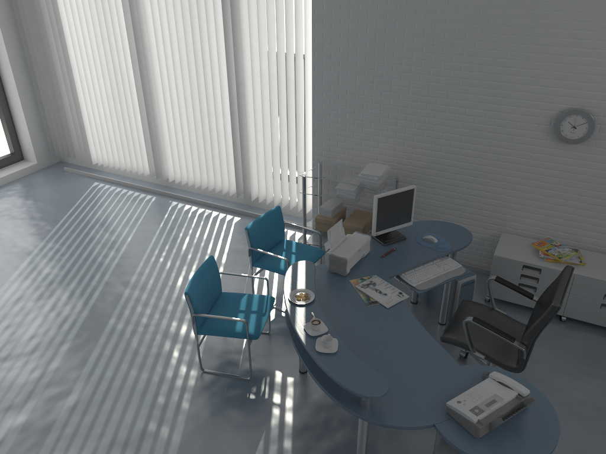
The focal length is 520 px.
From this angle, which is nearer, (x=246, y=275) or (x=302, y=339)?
(x=302, y=339)

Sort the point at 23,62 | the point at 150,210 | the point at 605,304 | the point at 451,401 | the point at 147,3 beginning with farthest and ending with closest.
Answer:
the point at 23,62 > the point at 150,210 > the point at 147,3 > the point at 605,304 > the point at 451,401

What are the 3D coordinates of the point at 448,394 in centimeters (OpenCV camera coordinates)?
(74, 85, 267)

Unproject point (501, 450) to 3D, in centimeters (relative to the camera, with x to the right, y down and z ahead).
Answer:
(90, 102, 238)

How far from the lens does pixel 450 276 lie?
3.69 meters

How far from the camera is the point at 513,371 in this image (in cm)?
335

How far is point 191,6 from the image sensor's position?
208 inches

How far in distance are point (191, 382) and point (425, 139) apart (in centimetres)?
283

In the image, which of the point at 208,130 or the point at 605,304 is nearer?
the point at 605,304

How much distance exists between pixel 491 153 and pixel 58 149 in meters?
5.77

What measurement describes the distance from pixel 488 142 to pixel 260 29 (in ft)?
7.80

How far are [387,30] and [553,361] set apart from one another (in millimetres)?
2951

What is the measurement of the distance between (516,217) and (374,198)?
5.27 ft

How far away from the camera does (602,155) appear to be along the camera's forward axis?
4078 millimetres

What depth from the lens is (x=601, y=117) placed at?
3.97 m

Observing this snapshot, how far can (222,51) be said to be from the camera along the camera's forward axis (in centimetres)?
540

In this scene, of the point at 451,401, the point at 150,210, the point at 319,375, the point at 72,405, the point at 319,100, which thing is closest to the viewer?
the point at 451,401

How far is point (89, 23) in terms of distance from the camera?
6.01 metres

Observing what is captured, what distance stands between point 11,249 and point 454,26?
15.6 ft

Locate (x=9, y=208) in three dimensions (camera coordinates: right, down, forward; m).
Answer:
(-3.51, -0.22, 6.26)

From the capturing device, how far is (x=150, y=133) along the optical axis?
20.6 ft

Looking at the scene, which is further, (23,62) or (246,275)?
(23,62)

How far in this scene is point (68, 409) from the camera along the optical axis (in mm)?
3579
